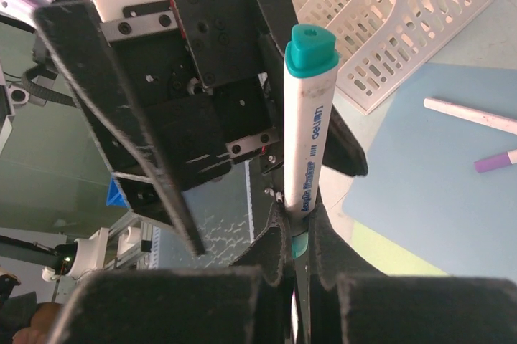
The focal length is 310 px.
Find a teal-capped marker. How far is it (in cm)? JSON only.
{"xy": [311, 55], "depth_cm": 7.0}
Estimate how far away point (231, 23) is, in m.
0.172
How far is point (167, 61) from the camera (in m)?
0.169
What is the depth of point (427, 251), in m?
0.317
